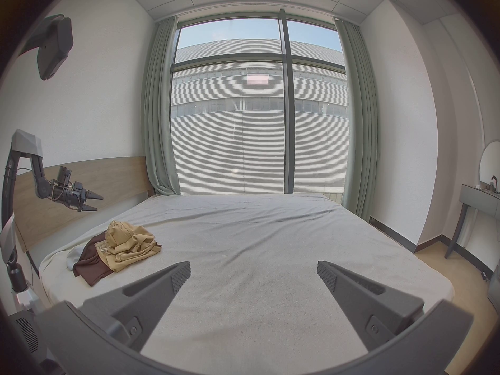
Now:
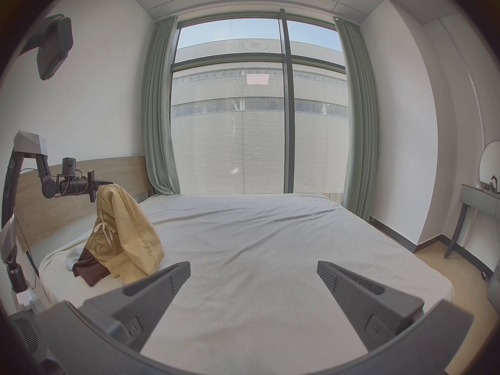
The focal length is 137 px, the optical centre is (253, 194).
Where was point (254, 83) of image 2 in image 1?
[254, 83]
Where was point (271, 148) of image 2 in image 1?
[271, 148]
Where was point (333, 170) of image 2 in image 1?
[333, 170]
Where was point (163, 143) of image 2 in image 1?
[164, 143]
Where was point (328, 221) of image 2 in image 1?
[328, 221]
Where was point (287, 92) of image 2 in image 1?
[287, 92]
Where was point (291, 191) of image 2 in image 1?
[291, 191]
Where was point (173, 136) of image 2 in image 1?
[173, 137]
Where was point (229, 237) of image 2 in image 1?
[229, 237]
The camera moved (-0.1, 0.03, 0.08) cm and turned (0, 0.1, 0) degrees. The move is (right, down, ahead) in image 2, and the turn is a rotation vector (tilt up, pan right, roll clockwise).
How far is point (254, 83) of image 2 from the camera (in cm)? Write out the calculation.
Match in image 1: (254, 83)
Lens distortion: too large to triangulate
Estimated depth ≈ 132.7 cm
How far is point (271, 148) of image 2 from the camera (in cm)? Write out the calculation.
Match in image 1: (271, 148)
Lens distortion: small
With the camera's turn undone = (271, 148) rotated by (0, -0.1, 0) degrees = (271, 148)
Disparity in x = 271 - 271 = 0 px, too small to triangulate
Estimated depth ≈ 152.0 cm
